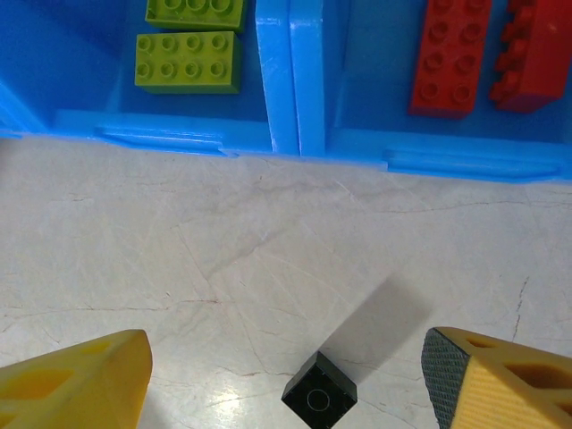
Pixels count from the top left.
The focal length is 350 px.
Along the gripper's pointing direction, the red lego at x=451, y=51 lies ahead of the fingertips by 14 cm.
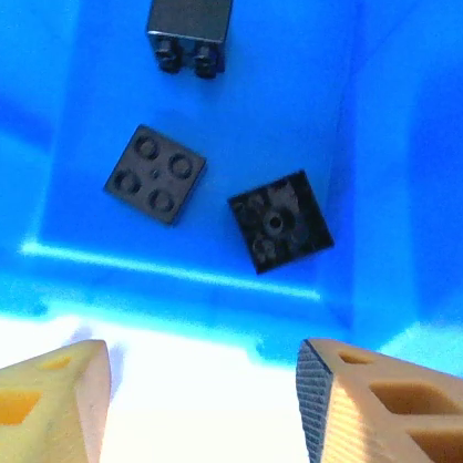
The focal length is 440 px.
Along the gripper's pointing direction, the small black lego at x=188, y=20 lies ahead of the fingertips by 11 cm.
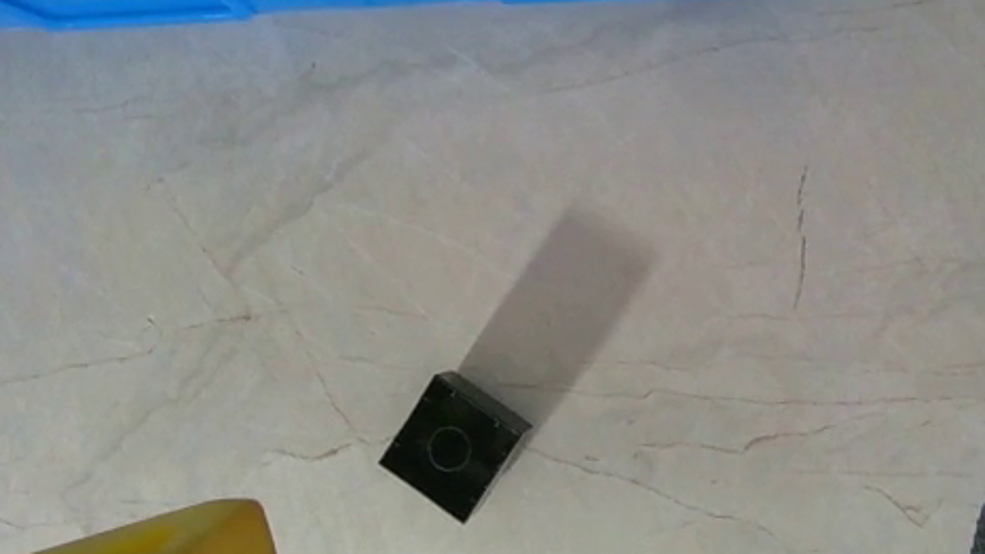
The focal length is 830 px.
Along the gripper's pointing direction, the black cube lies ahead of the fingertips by 13 cm.
